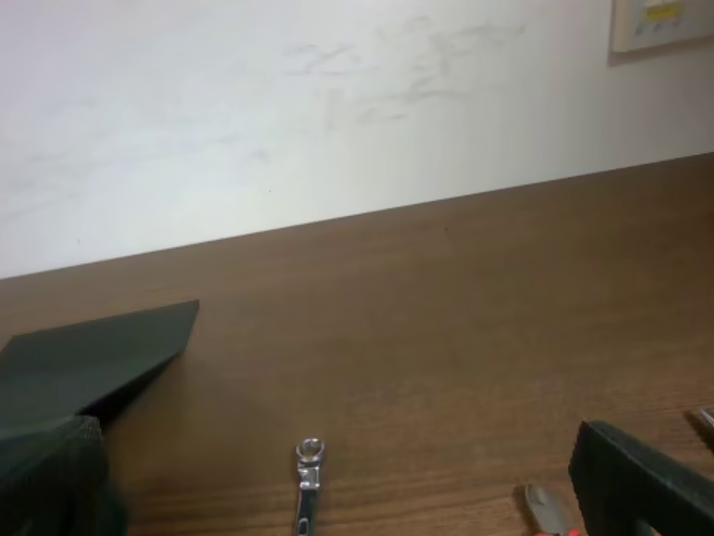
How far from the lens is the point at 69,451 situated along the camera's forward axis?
0.266ft

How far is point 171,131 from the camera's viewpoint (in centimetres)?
57.9

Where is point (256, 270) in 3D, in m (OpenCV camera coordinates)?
(-0.114, 0.002, 0.544)

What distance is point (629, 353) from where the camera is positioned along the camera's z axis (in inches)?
13.56

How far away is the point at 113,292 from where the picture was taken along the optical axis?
21.75 inches

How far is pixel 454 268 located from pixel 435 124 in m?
0.219

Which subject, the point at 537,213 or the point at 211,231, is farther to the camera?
the point at 211,231

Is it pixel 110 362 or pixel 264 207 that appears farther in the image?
pixel 264 207

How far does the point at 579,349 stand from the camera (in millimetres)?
355

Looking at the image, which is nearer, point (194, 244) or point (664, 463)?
point (664, 463)

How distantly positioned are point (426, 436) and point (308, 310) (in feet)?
0.608

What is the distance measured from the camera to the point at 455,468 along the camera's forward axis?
28.4 cm

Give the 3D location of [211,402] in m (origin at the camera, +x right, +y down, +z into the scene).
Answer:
(-0.111, 0.102, 0.363)

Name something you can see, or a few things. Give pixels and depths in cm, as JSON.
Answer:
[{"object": "silver wrench", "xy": [307, 475], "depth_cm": 29.4}]

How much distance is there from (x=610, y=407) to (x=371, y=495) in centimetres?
15.9

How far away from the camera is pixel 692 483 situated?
70 millimetres

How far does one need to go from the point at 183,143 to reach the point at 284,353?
1.081 ft

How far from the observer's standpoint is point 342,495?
0.920 ft
